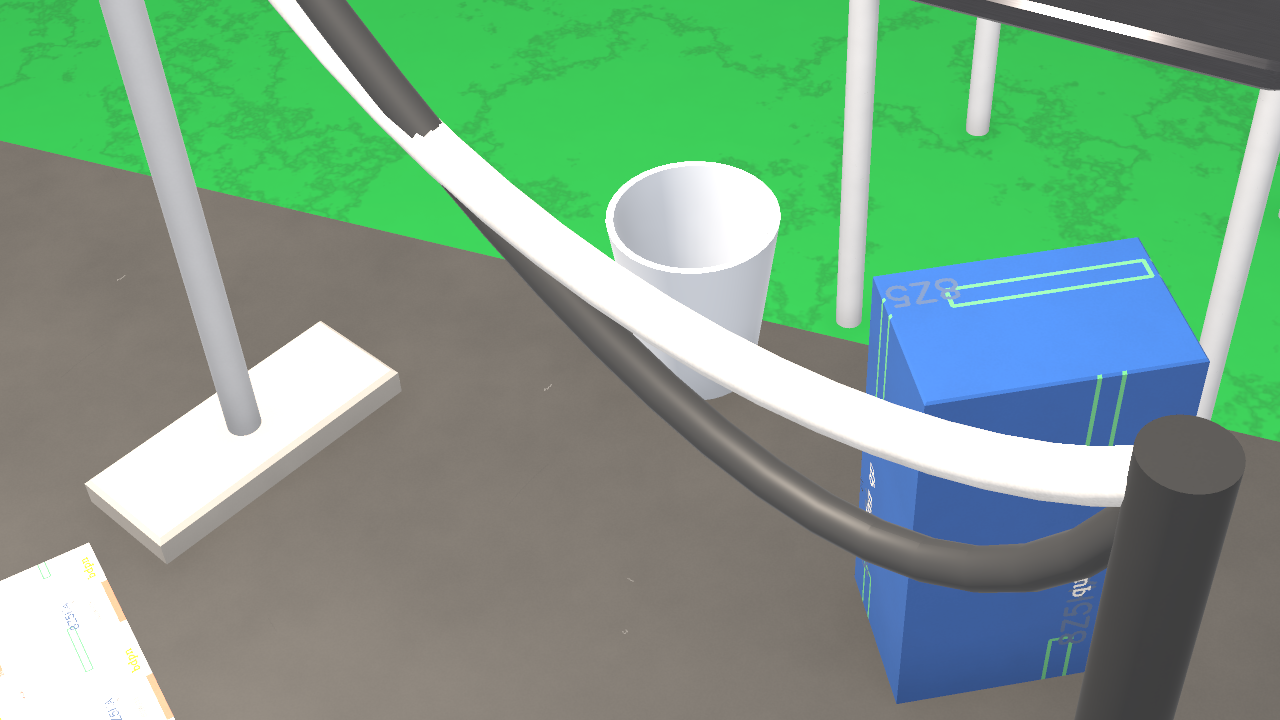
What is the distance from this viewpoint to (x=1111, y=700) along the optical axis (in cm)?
40.9

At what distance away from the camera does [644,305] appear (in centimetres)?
46.9

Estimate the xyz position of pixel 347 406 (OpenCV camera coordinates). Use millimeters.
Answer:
(-122, 19, 742)

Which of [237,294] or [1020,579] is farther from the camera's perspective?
[237,294]

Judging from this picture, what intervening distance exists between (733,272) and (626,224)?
6.2 centimetres

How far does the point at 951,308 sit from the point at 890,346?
0.074 ft

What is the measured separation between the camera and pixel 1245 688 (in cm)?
63.9

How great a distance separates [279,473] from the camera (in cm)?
72.7

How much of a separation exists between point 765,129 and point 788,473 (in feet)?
5.78

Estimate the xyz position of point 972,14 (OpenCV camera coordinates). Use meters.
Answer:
(0.297, -0.308, 1.594)

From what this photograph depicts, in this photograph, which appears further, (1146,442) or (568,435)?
(568,435)

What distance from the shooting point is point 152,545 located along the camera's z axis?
69.9 centimetres

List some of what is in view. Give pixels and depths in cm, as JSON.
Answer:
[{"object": "box", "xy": [1022, 376], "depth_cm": 53.8}]

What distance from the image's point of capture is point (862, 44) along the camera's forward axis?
5.529ft

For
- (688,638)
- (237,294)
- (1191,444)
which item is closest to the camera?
(1191,444)

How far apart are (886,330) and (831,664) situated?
0.490 feet

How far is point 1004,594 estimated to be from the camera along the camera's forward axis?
605 millimetres

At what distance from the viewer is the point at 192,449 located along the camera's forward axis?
2.383ft
